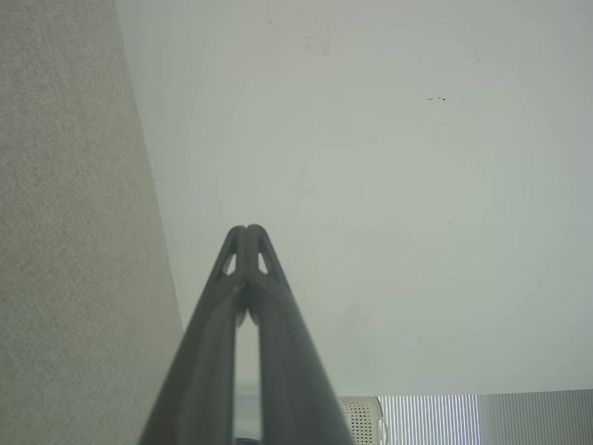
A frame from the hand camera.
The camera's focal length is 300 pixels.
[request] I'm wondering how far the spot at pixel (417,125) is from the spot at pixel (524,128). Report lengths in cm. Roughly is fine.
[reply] 23 cm
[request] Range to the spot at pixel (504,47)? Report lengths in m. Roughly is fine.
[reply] Somewhere near 0.56 m.
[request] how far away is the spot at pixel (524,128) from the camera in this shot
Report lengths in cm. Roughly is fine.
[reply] It's roughly 65 cm from the lens.
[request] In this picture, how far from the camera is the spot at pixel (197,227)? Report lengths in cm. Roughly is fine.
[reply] The camera is 72 cm from the spot at pixel (197,227).
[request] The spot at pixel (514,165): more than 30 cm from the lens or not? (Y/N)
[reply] Y.
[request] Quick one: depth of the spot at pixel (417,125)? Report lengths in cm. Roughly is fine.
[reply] It's about 63 cm away.
